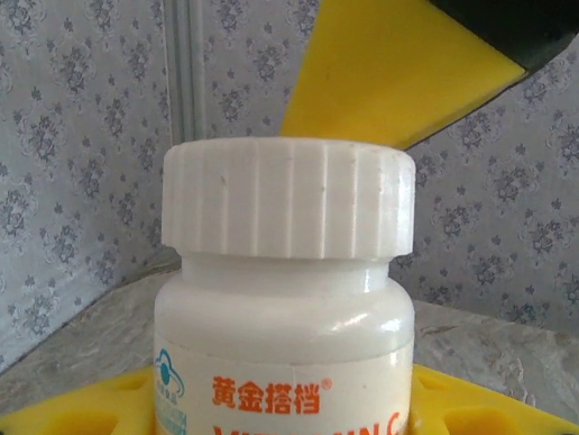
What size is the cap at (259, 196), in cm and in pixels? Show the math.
Actual size ≈ 3.7 cm
Opposite edges: (164, 193), (413, 202)
Apparent size = sqrt((413 - 164)^2 + (202 - 193)^2) = 249 px
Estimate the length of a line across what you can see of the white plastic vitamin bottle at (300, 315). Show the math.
Actual size ≈ 3.8 cm
Opposite edges: (156, 314), (413, 316)
Apparent size = sqrt((413 - 156)^2 + (316 - 314)^2) = 257 px
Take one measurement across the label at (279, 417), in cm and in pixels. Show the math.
Actual size ≈ 3.8 cm
Opposite edges: (157, 414), (406, 421)
Apparent size = sqrt((406 - 157)^2 + (421 - 414)^2) = 249 px
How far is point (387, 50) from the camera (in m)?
0.107
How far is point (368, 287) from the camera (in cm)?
6.2
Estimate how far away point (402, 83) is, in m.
0.107
